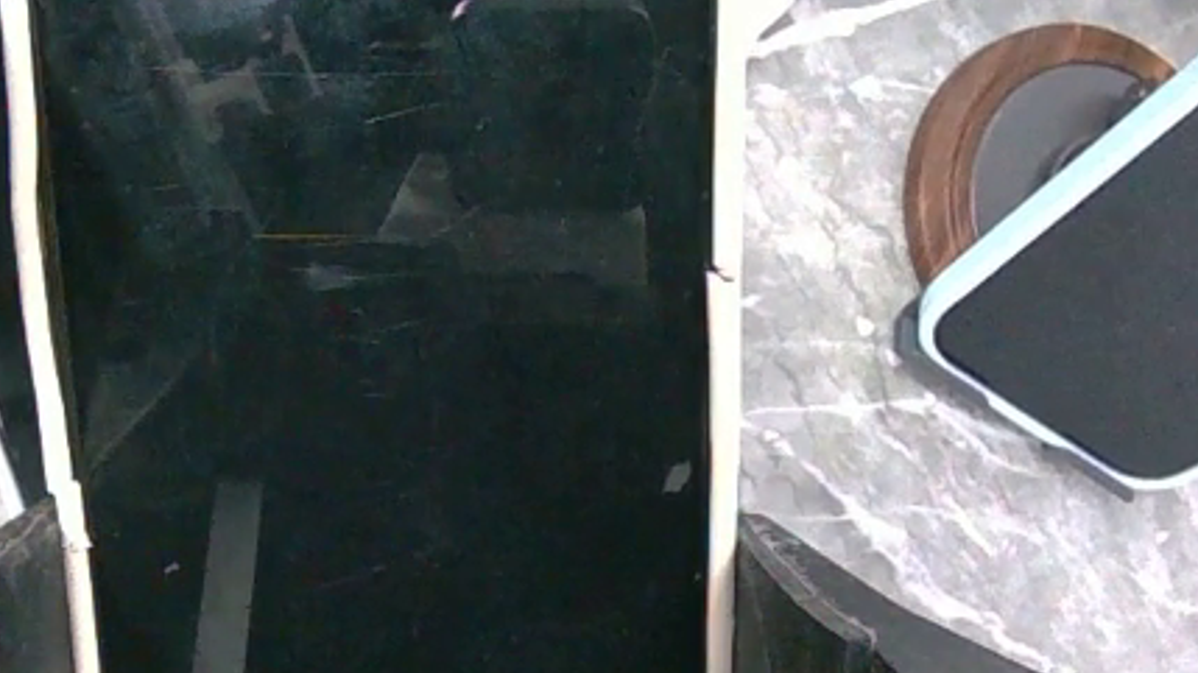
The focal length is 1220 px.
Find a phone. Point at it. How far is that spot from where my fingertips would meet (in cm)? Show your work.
Where the fingertips would meet: pixel (410, 540), depth ≈ 14.9 cm
Phone: pixel (372, 46), depth ≈ 12.2 cm
Forward = object depth - fingertip depth = 12.2 - 14.9 = -2.7 cm
Right of the fingertips ≈ -0.3 cm
Down from the fingertips ≈ -5.3 cm
Straight-line distance = √(forward² + right² + down²) = √((-2.7)² + (-0.3)² + (-5.3)²) = 6.0 cm
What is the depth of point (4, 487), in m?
0.239
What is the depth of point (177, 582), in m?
0.132
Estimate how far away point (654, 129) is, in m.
0.122
